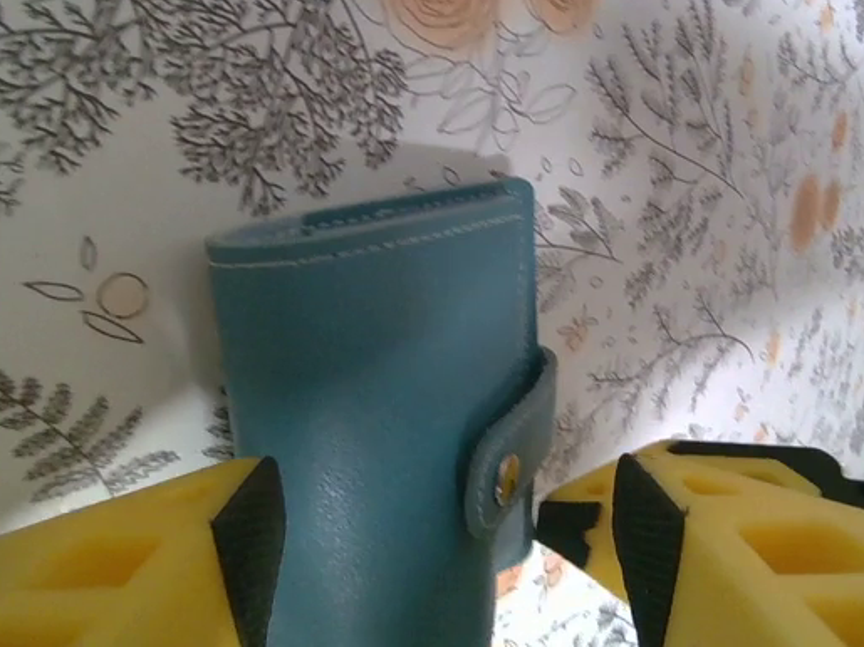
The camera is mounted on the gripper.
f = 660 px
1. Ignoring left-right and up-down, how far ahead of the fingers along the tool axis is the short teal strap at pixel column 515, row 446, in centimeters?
3.1 cm.
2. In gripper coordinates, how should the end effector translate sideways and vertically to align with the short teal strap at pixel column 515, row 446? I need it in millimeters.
Right: 14 mm, down: 21 mm.
